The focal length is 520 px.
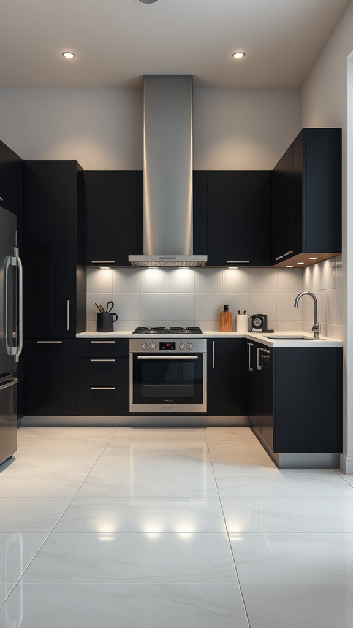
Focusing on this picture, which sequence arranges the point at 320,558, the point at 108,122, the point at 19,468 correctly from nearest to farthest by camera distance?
the point at 320,558 → the point at 19,468 → the point at 108,122

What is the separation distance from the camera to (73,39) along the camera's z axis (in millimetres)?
4055

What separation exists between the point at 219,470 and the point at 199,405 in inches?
51.0

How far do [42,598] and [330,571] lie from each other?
1.08 meters

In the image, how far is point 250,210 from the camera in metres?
4.78

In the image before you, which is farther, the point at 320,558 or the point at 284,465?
the point at 284,465

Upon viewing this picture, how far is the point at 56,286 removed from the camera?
461 cm

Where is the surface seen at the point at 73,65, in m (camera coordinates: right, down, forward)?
(-0.88, -2.13, 4.51)

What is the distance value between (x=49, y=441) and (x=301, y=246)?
7.92ft

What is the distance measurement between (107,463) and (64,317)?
5.07 ft

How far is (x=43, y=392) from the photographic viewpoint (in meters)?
4.61

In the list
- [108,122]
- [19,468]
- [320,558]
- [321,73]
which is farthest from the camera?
[108,122]

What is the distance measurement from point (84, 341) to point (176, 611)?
10.1 feet

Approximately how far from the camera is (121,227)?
479 centimetres

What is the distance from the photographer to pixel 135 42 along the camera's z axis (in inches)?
161

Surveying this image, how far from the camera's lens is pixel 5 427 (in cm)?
346

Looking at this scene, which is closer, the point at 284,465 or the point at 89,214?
the point at 284,465

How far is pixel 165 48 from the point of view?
4203 millimetres

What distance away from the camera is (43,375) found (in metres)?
4.61

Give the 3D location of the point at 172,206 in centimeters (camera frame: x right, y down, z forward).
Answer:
(-4, -95, 462)

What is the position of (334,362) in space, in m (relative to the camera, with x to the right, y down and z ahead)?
(1.03, 0.31, 3.41)

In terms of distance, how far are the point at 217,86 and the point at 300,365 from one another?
296 cm
